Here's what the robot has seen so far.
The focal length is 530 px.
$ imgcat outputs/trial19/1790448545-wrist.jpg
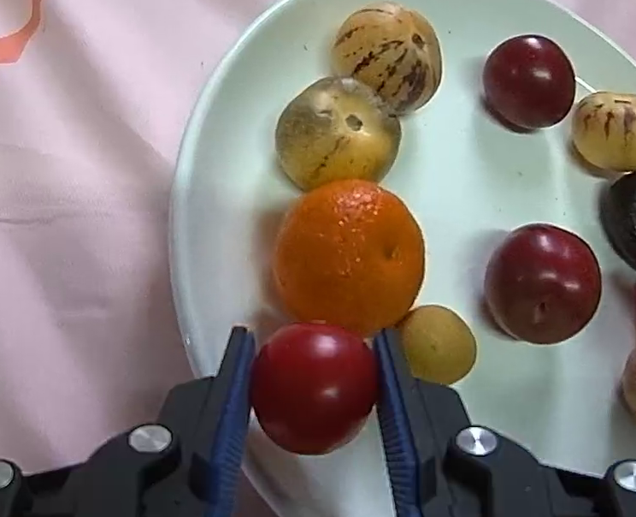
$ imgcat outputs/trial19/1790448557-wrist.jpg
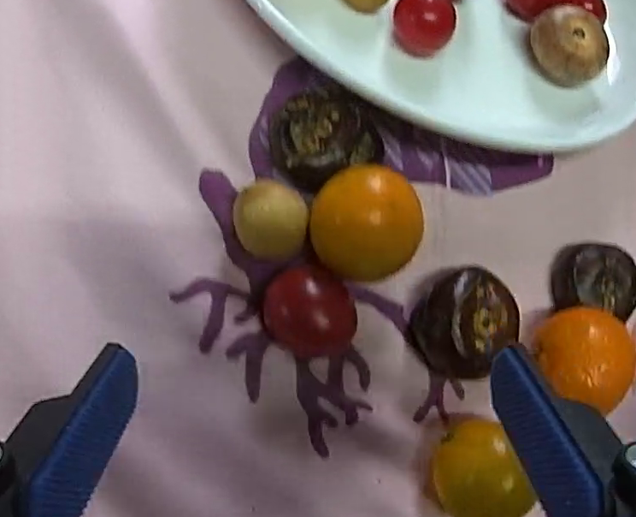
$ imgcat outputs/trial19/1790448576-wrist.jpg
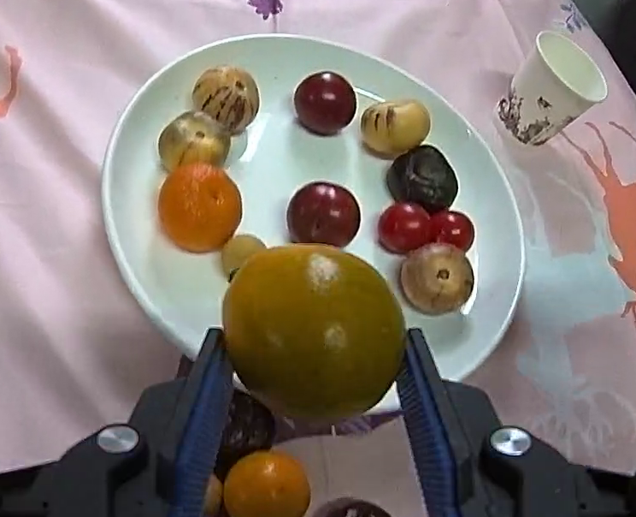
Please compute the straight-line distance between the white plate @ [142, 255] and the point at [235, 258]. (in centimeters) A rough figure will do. 5 cm
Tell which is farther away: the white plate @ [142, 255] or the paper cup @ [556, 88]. The paper cup
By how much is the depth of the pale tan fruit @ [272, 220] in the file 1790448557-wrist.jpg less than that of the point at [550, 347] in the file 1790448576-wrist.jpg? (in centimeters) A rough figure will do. 16 cm
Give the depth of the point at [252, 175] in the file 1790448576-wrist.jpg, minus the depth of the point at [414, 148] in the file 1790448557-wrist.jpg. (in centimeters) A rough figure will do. 10 cm
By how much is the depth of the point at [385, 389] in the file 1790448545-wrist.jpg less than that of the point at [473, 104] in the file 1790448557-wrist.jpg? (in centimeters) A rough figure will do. 12 cm
